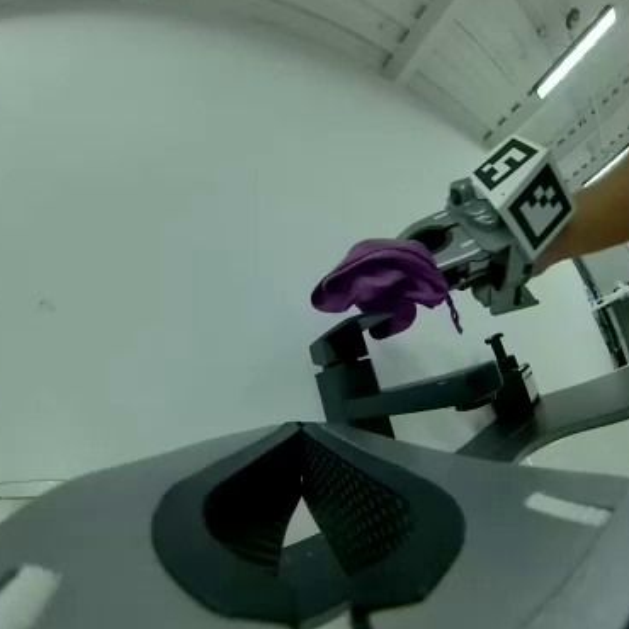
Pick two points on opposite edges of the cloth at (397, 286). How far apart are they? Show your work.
Actual span ~ 11.6 cm
Edge pixels: (311, 295), (448, 282)
Span in the image = sqrt((448 - 311)**2 + (295 - 282)**2) = 138 px
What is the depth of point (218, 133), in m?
0.405
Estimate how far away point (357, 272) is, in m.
0.202
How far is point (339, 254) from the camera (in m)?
0.382
